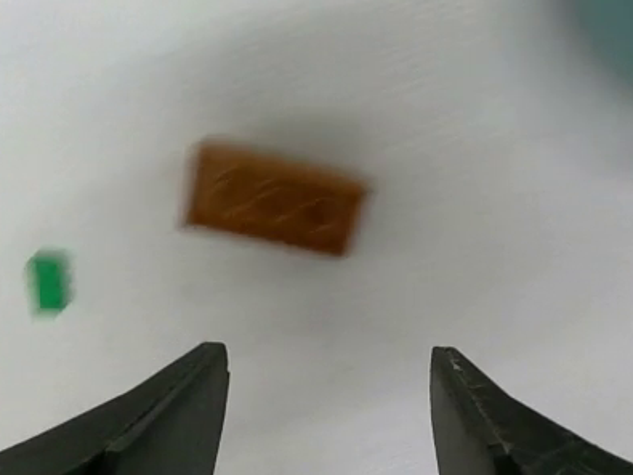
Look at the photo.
If someone said the orange lego located at 276,199 is to the right of the green lego located at 47,281 in this photo, would they be wrong? -> no
False or true: from the camera, it is false that the orange lego located at 276,199 is right of the green lego located at 47,281? -> false
Reading the picture as a north-up map, is the orange lego located at 276,199 further south than the green lego located at 47,281? -> no
